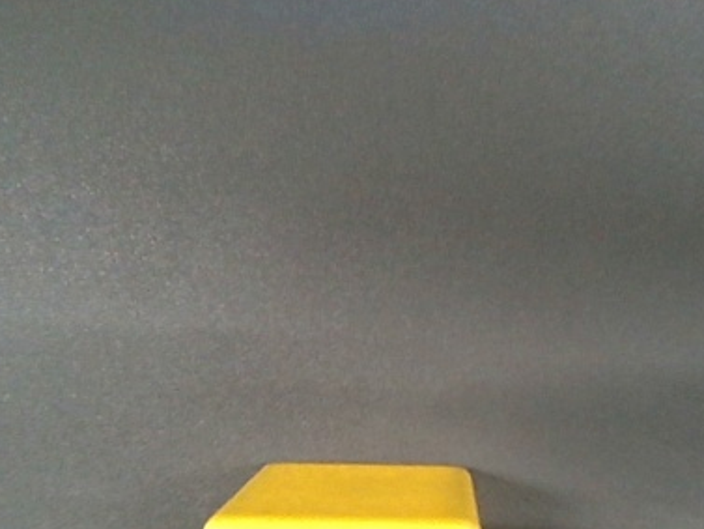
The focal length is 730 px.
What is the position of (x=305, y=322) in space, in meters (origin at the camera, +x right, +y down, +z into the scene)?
(-0.011, 0.014, 0.174)

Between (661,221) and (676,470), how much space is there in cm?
5.9

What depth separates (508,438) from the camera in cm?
16.8

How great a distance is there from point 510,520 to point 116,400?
3.93 inches

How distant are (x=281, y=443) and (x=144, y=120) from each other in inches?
3.31

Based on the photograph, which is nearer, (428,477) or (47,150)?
(428,477)

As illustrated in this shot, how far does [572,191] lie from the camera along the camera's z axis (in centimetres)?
17.0

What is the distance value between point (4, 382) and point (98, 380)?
0.023m

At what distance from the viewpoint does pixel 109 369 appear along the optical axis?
0.581 feet

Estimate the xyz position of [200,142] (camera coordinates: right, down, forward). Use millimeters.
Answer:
(-36, -28, 178)

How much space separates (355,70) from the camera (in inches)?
6.93

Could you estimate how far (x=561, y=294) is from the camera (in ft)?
0.554

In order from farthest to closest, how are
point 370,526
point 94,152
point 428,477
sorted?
point 94,152, point 428,477, point 370,526

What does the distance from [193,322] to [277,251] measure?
0.027 m

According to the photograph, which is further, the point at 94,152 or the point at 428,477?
the point at 94,152

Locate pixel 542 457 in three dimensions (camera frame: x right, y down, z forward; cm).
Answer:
(4.6, 4.6, 16.7)

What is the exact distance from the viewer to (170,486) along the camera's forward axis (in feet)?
0.572

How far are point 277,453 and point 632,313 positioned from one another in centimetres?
9.1

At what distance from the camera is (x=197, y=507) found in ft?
0.569

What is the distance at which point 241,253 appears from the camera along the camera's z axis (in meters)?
0.176

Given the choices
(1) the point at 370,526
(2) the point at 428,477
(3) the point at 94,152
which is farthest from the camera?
(3) the point at 94,152

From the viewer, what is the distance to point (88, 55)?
182 millimetres

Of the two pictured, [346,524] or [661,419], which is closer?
[346,524]
